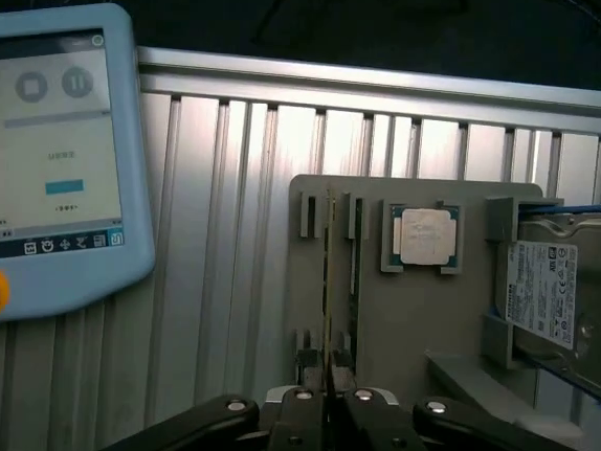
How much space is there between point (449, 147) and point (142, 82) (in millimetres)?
260

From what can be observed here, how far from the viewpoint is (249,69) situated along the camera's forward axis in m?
0.338

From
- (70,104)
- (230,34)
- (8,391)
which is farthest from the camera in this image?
(230,34)

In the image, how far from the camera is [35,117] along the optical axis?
303 mm

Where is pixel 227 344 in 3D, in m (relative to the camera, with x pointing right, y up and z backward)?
(-0.060, -0.098, -0.335)

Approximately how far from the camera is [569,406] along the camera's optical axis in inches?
13.88

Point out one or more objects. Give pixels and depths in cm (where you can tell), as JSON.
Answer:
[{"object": "slatted bench", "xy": [217, 231], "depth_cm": 33.7}, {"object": "holder", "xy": [405, 337], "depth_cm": 33.8}, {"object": "teach pendant", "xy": [49, 170], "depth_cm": 30.2}, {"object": "ram", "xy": [327, 284]}, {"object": "hard drive", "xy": [541, 294], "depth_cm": 27.6}, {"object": "processor", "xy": [424, 238], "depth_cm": 32.5}]

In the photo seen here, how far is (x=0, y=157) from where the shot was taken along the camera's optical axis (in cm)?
30.2

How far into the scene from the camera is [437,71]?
1193 mm

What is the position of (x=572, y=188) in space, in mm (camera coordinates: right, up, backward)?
(230, 31, -352)

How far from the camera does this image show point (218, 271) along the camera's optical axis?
0.336 metres

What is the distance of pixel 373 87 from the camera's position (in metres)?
0.344

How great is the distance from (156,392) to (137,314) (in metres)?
0.066

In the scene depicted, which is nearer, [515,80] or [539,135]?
[539,135]

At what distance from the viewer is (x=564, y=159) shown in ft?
1.156

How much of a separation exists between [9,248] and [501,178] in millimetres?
393

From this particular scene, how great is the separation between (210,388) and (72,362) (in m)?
0.116

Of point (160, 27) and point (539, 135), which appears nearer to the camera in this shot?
point (539, 135)
